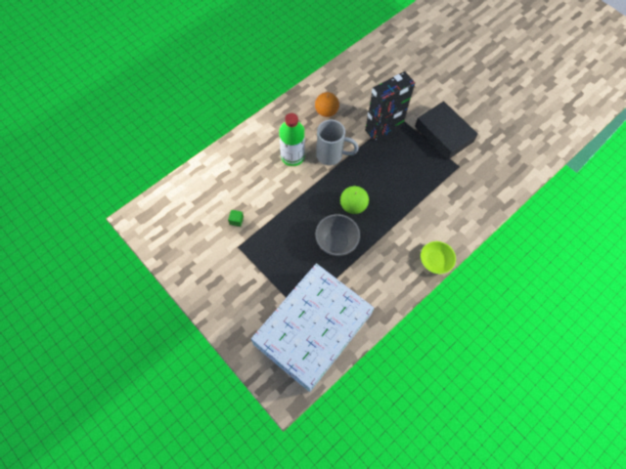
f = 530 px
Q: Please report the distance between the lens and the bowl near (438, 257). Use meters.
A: I'd estimate 1.21 metres.
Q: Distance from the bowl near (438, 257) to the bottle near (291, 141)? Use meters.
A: Approximately 0.43 metres.
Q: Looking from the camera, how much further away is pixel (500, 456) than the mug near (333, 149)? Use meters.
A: I'd say 0.39 metres.
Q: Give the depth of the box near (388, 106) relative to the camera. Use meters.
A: Approximately 1.22 metres.
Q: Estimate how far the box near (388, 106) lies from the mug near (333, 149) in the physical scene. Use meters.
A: About 0.16 metres.
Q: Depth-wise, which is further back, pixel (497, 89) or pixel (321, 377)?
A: Pixel (497, 89), it's more distant.
